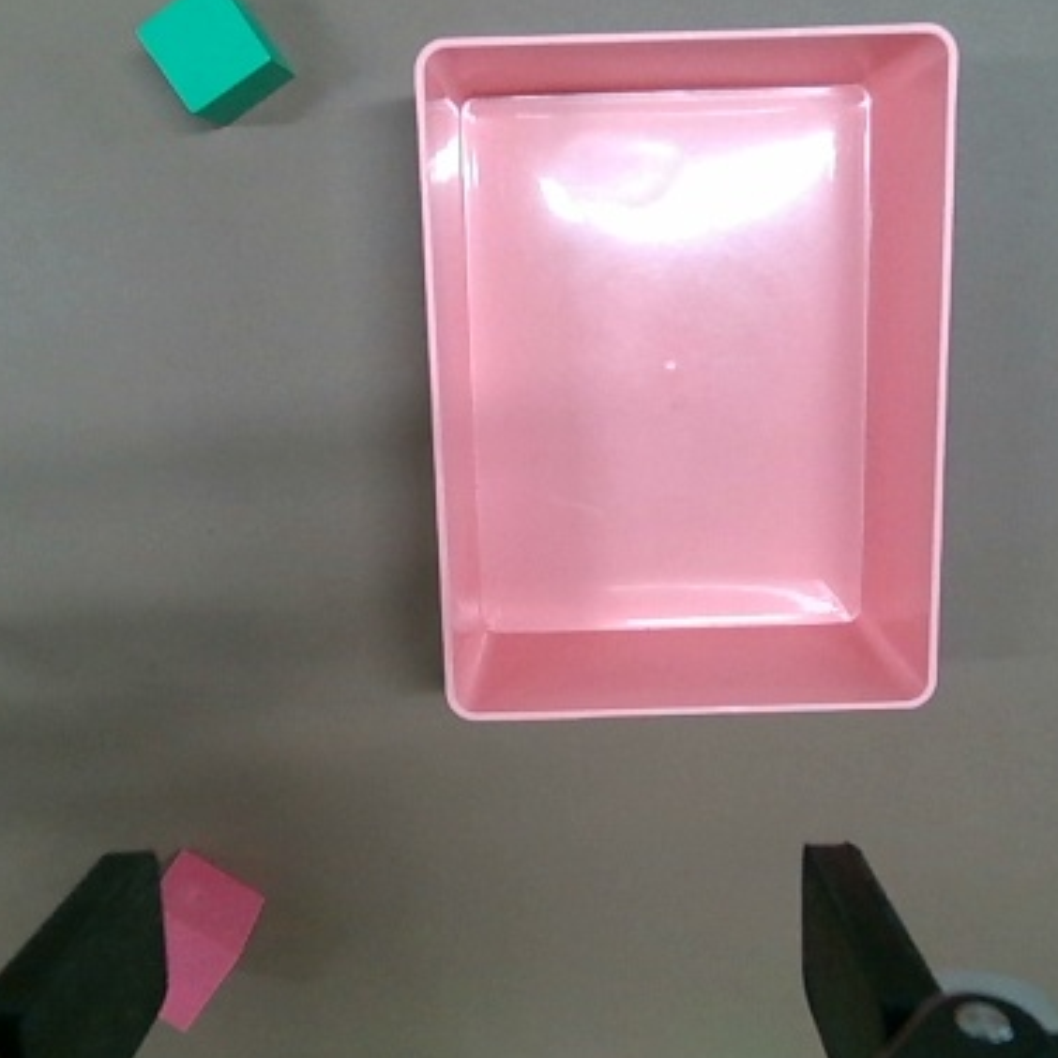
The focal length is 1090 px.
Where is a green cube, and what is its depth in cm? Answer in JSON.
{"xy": [212, 49], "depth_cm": 52.9}
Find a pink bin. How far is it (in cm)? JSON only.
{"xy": [690, 40], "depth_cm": 49.2}
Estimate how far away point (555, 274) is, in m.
0.598
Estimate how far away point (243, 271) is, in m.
0.599
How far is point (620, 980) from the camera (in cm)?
68.0
